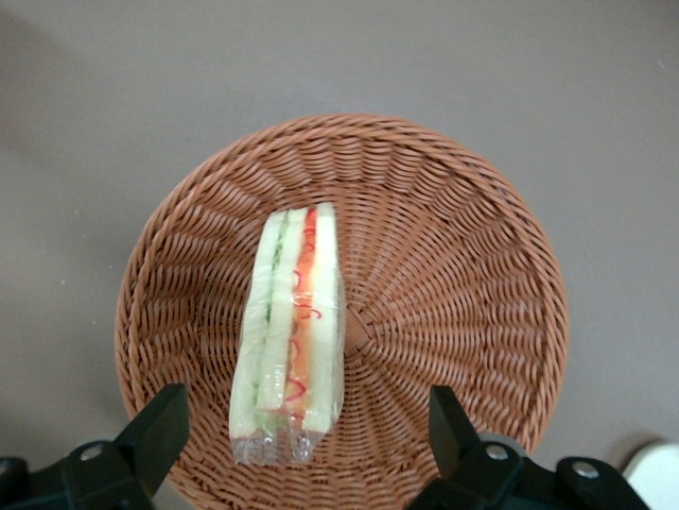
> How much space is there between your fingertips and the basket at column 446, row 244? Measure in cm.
Around 17.8 centimetres, I'd say.
